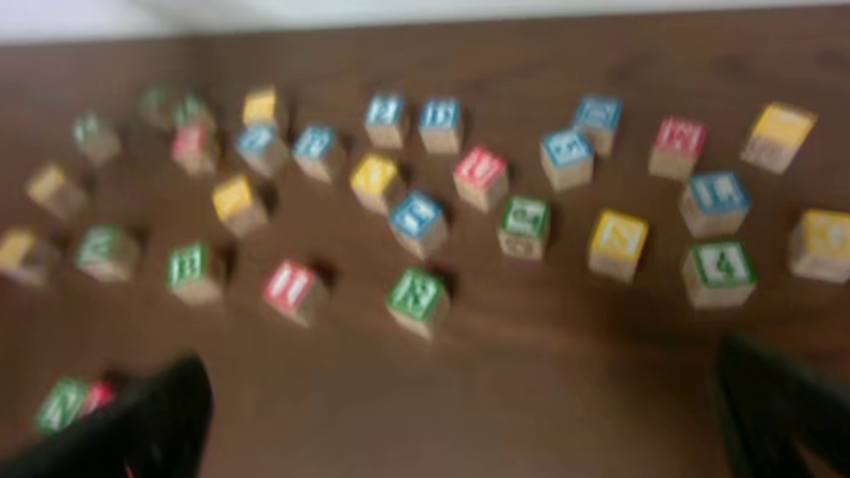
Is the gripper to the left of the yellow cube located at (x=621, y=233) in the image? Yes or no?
Yes.

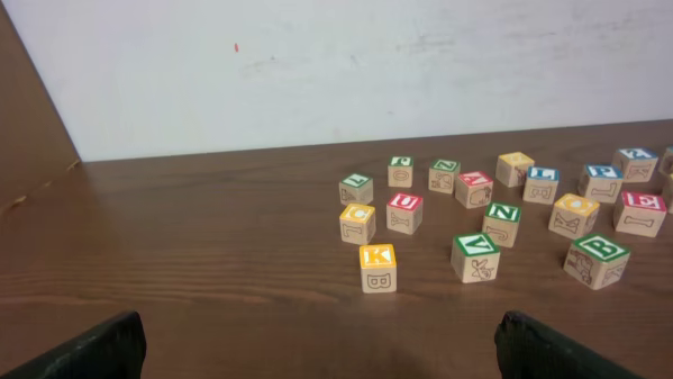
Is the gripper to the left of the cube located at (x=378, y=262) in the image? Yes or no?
Yes.

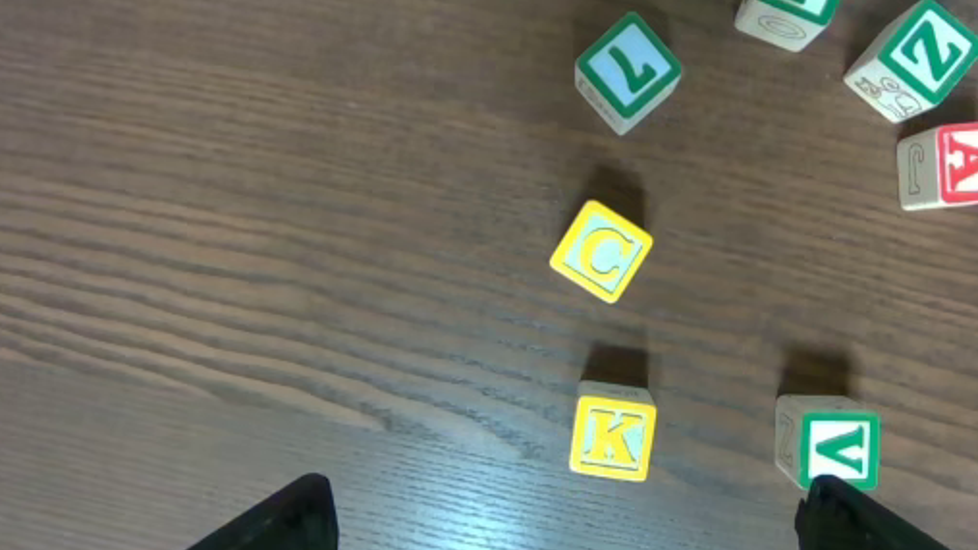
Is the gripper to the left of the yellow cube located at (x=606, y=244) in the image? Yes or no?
Yes.

